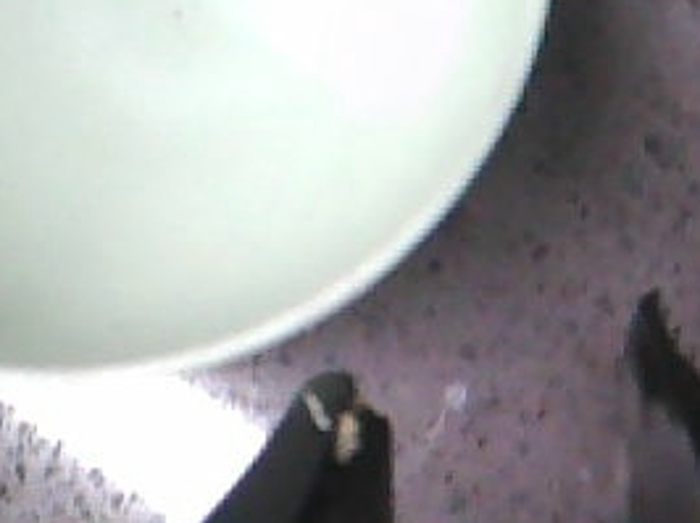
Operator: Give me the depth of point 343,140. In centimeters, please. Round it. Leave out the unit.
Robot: 22
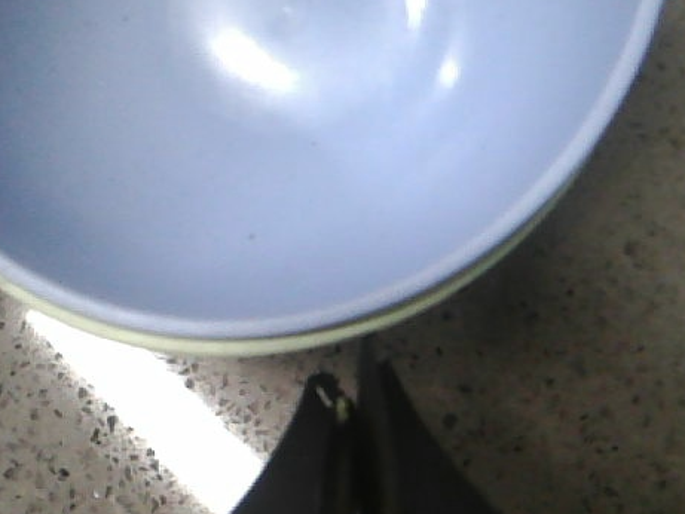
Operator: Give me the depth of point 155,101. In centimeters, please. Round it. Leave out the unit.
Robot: 16
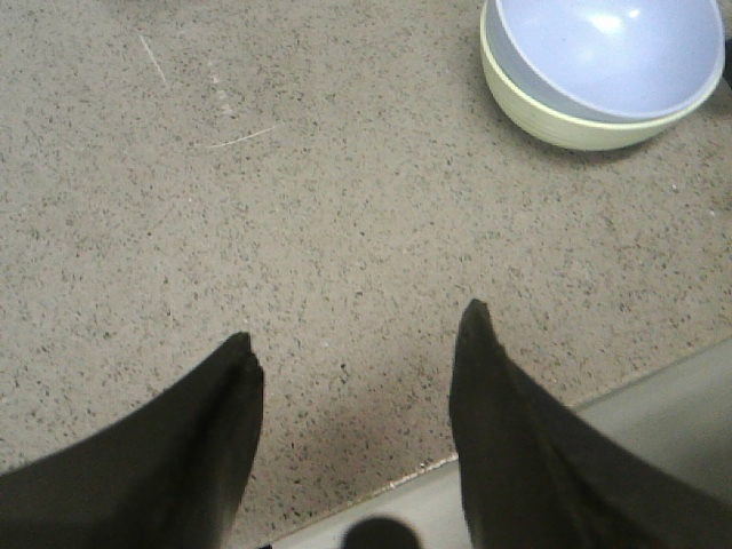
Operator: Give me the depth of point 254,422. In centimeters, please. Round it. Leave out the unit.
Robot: 11
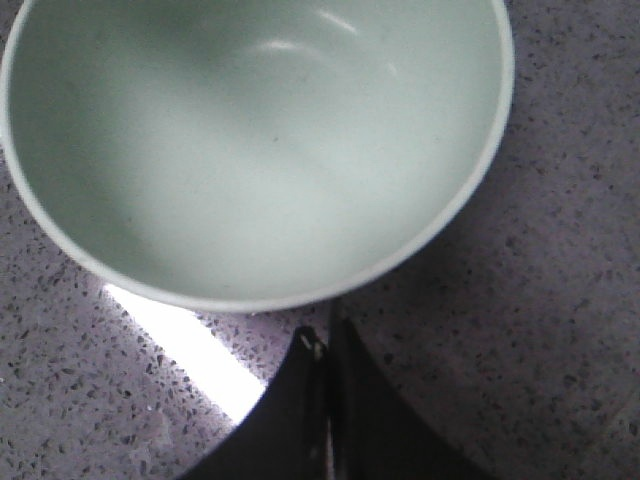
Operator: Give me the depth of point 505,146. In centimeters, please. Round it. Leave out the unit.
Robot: 17
